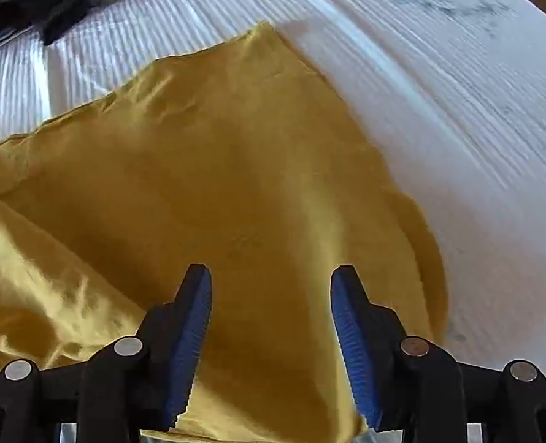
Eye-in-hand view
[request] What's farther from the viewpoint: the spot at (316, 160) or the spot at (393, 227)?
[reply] spot at (316, 160)
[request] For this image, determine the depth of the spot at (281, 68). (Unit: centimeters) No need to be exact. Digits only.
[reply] 31
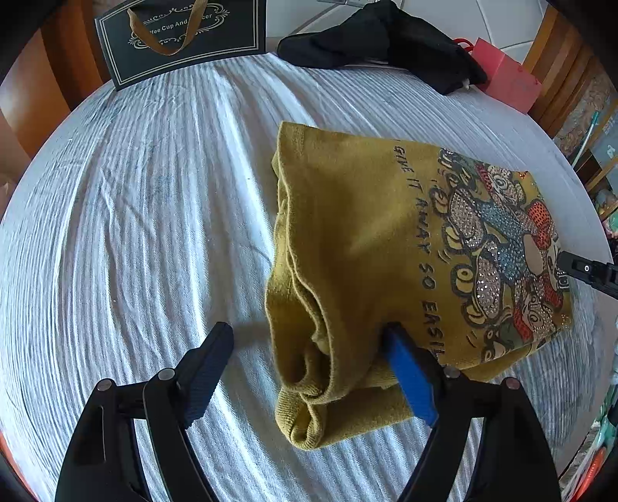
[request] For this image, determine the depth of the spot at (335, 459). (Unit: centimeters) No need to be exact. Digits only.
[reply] 9
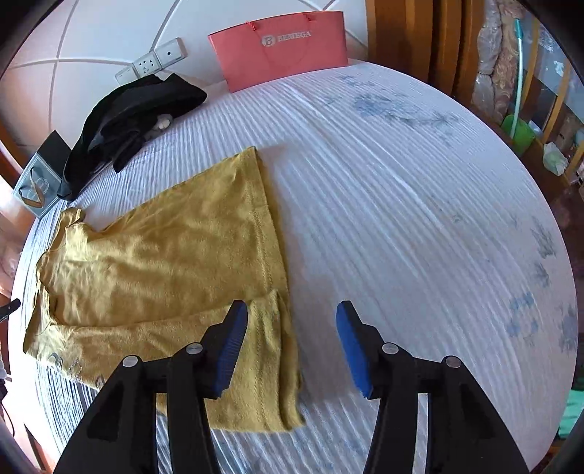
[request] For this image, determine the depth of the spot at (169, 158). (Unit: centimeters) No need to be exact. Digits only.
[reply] 29
